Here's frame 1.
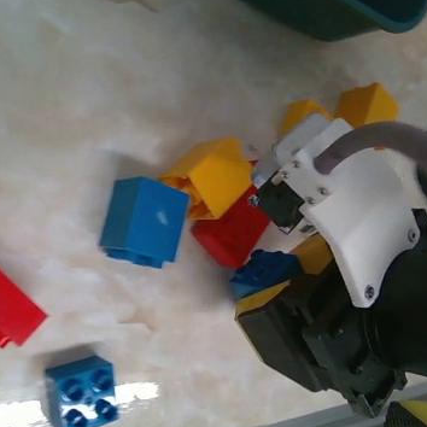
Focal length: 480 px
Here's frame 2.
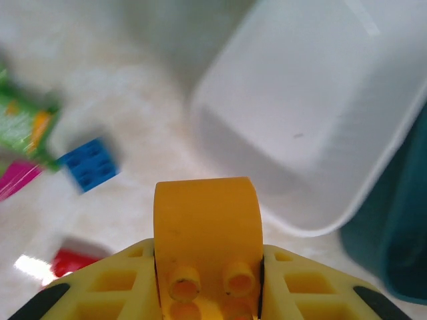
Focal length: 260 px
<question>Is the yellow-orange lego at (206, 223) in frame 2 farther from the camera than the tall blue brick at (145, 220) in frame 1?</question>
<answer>no</answer>
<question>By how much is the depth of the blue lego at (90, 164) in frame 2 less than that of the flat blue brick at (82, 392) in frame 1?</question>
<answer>0.045 m</answer>
